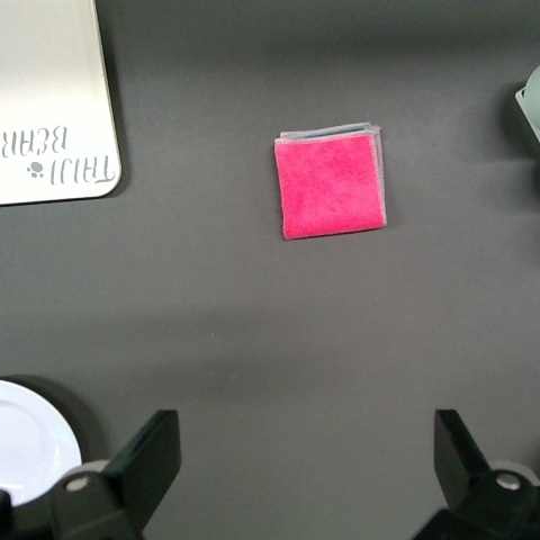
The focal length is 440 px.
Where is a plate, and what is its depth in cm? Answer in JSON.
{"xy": [20, 443], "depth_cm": 58.0}
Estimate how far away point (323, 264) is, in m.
0.538
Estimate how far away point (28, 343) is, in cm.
56.5
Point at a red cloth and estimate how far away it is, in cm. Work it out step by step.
Location: (330, 173)
Opposite edges: (280, 186), (382, 177)
Size in pixels = √((382 - 280)² + (186 - 177)²) = 102 px
Actual size ≈ 11.9 cm
Depth = focal length · actual size / size in pixels = 440 · 11.9 / 102 = 51.3 cm
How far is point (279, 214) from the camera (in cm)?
52.9
